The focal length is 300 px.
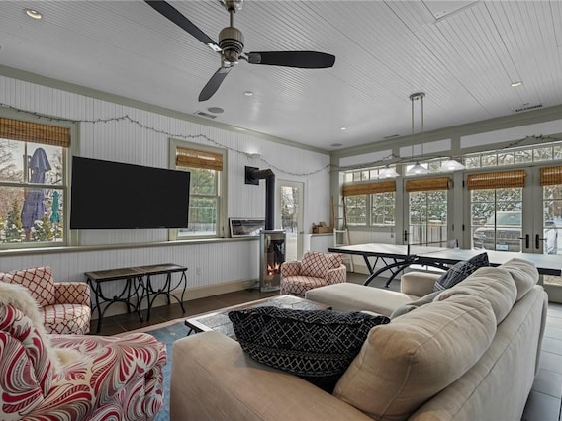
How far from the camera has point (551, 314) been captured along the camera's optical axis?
12.6ft

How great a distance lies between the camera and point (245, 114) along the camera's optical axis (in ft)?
14.6

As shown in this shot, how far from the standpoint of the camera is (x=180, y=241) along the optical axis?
4332 mm

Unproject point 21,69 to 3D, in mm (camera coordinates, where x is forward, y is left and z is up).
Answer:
(3048, 2701, 1465)

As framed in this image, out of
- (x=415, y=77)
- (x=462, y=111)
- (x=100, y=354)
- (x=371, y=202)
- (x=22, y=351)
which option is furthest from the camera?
(x=371, y=202)

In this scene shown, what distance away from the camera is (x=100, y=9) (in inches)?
85.6

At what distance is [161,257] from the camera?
162 inches

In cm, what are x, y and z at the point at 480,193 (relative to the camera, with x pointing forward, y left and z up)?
(501, -322, 28)

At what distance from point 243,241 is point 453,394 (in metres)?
4.39

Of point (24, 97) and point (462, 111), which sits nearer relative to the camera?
point (24, 97)

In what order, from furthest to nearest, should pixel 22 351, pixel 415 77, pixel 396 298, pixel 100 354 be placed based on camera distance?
pixel 415 77 > pixel 396 298 > pixel 100 354 > pixel 22 351

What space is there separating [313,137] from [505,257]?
143 inches

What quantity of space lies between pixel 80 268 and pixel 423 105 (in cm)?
479

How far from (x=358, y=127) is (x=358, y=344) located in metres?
4.68

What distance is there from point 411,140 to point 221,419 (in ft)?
18.8

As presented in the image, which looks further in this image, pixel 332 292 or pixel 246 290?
pixel 246 290

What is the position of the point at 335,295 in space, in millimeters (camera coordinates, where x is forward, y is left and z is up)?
(2855, -511, -803)

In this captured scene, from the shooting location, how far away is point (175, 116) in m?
4.34

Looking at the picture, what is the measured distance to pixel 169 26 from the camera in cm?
238

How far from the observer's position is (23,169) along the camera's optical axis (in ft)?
10.5

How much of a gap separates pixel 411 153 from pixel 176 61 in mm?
4453

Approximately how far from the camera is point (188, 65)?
3.03 metres
